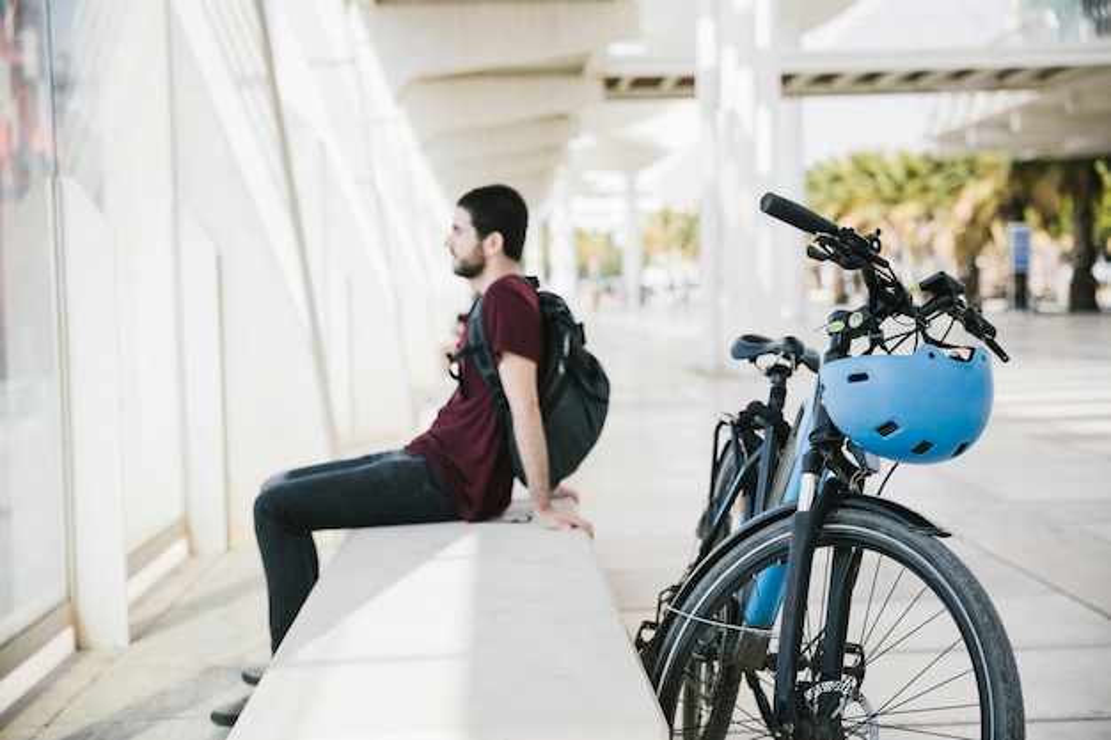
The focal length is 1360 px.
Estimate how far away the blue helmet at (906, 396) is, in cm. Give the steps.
Edges: (822, 403), (992, 403)
Real size: about 31.4 cm
Size in pixels = 992 - 822 = 170 px
Depth = focal length * real size / size in pixels = 1360 * 31.4 / 170 = 251.2 cm
